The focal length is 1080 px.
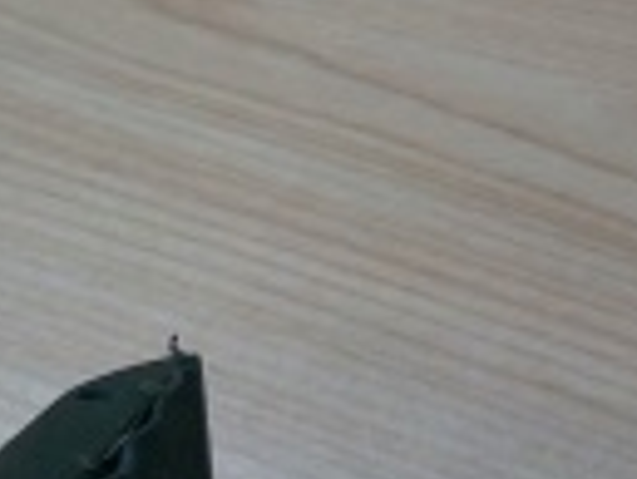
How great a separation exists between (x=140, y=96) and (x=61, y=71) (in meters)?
0.014

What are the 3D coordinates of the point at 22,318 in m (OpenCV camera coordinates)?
(-0.038, 0.011, 0.153)

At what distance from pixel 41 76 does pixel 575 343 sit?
0.306ft

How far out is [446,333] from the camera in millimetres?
138

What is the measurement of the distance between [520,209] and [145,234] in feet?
0.171

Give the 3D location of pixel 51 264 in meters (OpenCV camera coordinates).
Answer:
(-0.035, 0.004, 0.157)

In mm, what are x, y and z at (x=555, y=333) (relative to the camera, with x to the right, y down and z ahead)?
(31, 12, 135)

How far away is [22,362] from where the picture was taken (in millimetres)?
150

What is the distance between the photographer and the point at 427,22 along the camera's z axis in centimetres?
16.8

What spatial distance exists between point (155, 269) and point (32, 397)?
0.023 m

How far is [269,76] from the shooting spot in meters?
0.169

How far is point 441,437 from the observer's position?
0.428ft

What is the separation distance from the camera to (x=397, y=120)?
159 millimetres

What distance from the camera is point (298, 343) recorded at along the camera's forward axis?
0.466 ft

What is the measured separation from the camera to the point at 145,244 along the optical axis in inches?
6.14

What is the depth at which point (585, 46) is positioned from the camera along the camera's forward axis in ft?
0.524

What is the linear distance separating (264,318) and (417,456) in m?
0.029

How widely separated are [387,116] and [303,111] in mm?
13
